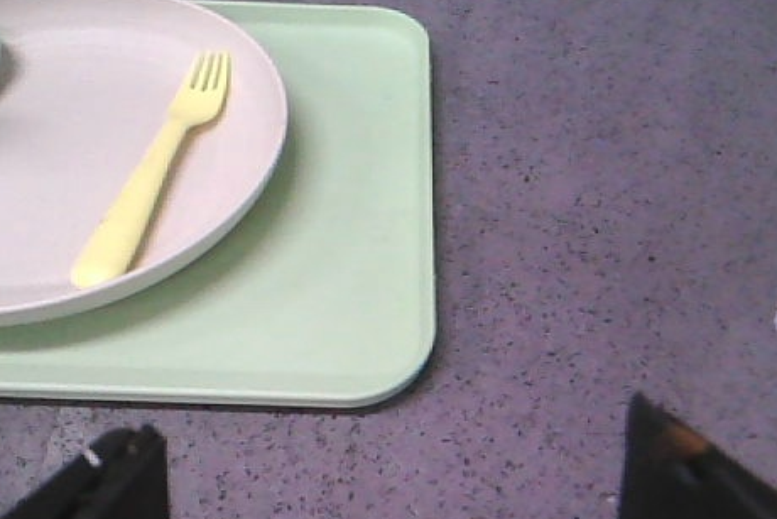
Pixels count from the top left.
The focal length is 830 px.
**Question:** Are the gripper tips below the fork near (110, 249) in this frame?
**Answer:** Yes.

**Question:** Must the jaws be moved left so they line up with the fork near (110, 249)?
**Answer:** Yes.

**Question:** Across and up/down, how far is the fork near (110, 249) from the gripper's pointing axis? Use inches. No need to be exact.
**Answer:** 5in left / 2in down.

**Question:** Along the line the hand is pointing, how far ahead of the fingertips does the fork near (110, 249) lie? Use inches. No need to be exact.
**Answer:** 9in.

